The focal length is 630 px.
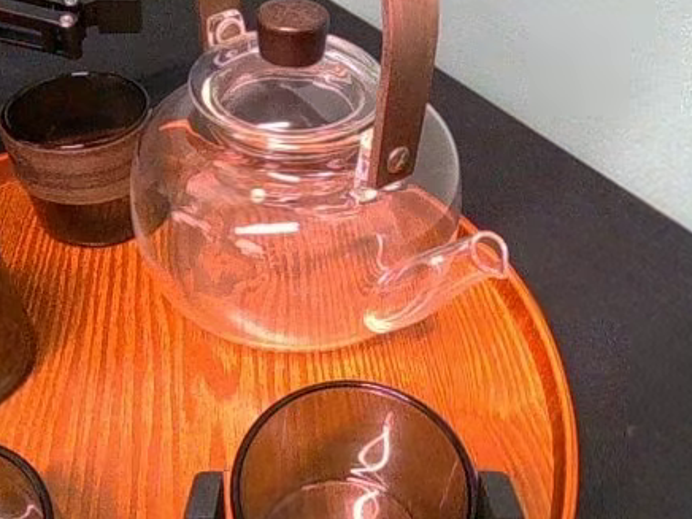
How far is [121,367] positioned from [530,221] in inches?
8.78

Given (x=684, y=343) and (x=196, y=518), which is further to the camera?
(x=684, y=343)

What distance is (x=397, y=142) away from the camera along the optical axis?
0.667 feet

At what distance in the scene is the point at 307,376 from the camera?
0.848 feet

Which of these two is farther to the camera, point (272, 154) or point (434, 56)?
point (272, 154)

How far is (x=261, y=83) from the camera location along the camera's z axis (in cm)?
23.6

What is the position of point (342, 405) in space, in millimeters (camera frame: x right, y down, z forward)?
(-1, 44, 187)

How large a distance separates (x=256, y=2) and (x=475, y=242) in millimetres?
424

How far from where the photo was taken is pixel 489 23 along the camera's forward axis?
0.420 metres

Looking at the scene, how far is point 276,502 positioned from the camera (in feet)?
0.645

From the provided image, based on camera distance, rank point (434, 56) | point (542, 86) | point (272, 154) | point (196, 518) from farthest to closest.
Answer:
1. point (542, 86)
2. point (272, 154)
3. point (434, 56)
4. point (196, 518)

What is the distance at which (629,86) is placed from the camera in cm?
35.5

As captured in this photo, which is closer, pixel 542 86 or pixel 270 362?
pixel 270 362

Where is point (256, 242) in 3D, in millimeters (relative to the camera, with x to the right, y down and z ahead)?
(-33, -6, 228)

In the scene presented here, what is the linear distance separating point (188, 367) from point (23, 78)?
0.287 meters

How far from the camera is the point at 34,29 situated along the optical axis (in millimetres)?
245

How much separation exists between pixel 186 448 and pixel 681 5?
311mm

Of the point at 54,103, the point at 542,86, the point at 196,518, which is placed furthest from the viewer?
the point at 542,86

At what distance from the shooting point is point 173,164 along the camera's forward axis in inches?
9.63

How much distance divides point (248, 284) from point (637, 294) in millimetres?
192

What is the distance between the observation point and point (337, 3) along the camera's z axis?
0.551 metres

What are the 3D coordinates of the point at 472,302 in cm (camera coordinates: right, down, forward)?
(5.9, 2.0, 29.4)

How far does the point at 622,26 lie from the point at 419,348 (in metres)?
0.214
